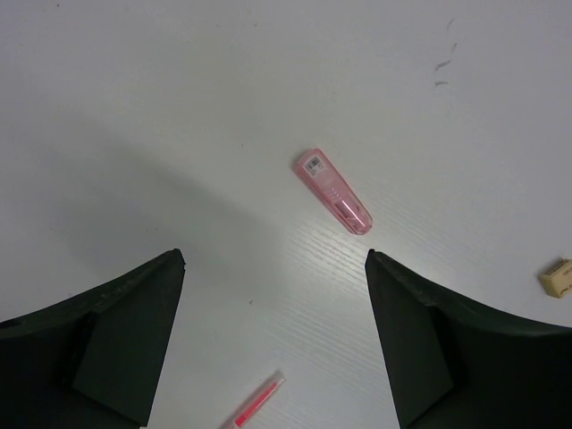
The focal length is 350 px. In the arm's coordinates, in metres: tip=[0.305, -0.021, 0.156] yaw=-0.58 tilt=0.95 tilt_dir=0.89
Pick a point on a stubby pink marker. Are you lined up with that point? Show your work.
Stubby pink marker: at (315, 167)
Spot straight below the gripper: (256, 249)
Error right in the image ~ 0.049 m
Error up in the image ~ 0.068 m
Image right, in the arm's axes = (cos(yaw), sin(yaw)) = (cos(-0.58), sin(-0.58)) = (0.836, -0.548)
Image up, in the arm's axes = (-sin(yaw), cos(yaw)) = (0.548, 0.836)
Move = error right * image right + error up * image up = 0.049 * (0.836, -0.548) + 0.068 * (0.548, 0.836) = (0.078, 0.030) m
Goal = tip + move = (0.305, -0.021) + (0.078, 0.030) = (0.383, 0.009) m
Distance to move = sqrt(0.078**2 + 0.030**2) = 0.084 m
Lined up (within 0.02 m)? 0.084 >= 0.02, so no
